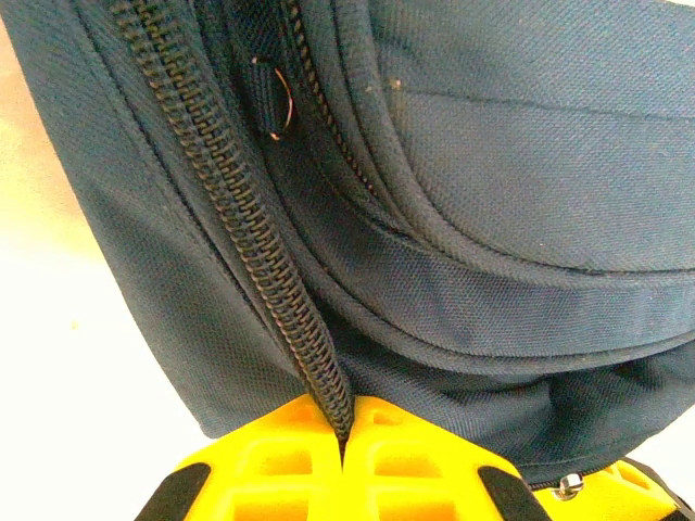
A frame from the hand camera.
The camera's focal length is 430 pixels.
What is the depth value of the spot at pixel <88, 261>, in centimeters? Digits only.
12.2
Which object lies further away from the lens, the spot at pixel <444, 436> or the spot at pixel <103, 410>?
spot at pixel <103, 410>
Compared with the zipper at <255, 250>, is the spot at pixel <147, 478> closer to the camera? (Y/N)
N
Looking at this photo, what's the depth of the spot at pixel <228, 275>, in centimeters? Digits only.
7.6
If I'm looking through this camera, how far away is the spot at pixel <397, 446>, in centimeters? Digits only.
7.1
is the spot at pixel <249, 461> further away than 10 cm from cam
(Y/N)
N
